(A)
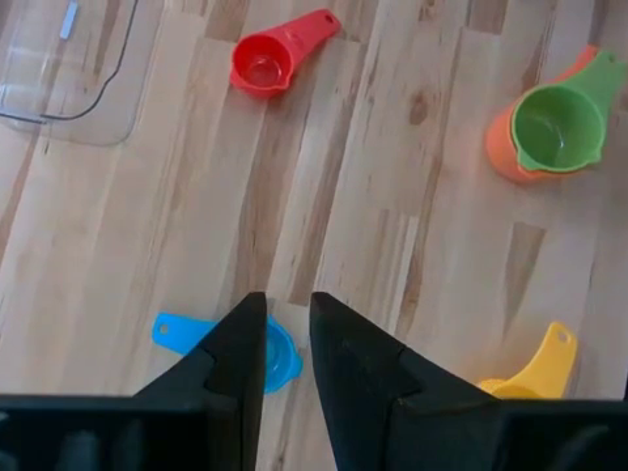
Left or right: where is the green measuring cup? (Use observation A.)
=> Right.
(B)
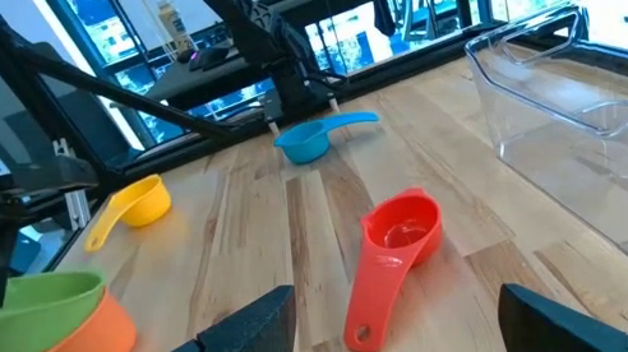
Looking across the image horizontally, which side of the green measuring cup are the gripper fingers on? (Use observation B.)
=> Right.
